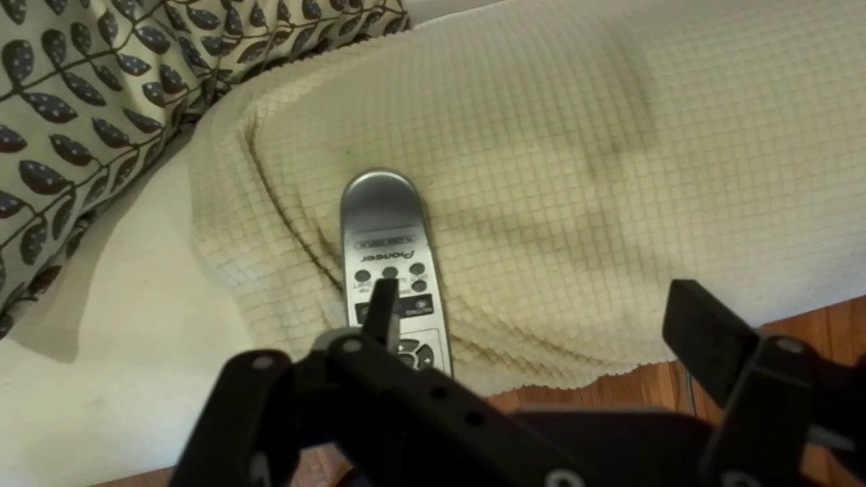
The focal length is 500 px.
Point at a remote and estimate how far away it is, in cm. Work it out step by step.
Location: (381, 217)
Edge pixels: (345, 283), (437, 268)
Size in the image = sqrt((437 - 345)**2 + (283 - 268)**2) = 93 px
Actual size ~ 4.1 cm
Depth = focal length * actual size / size in the image = 500 * 4.1 / 93 = 22.0 cm
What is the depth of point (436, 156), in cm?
24.7
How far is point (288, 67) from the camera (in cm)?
32.9
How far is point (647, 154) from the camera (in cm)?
24.2
